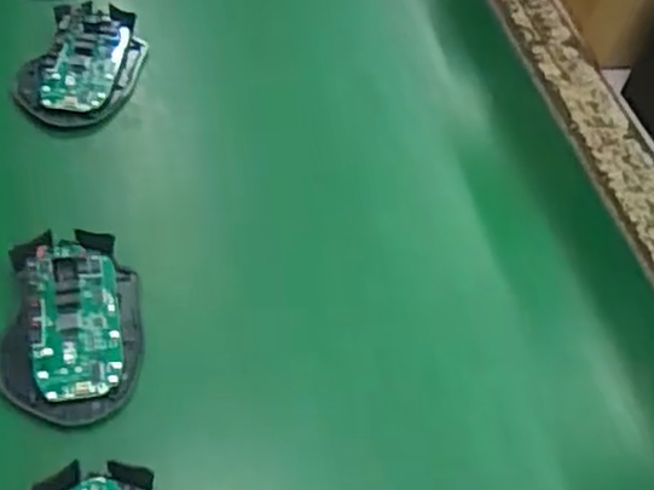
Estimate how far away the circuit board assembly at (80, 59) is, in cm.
58.0
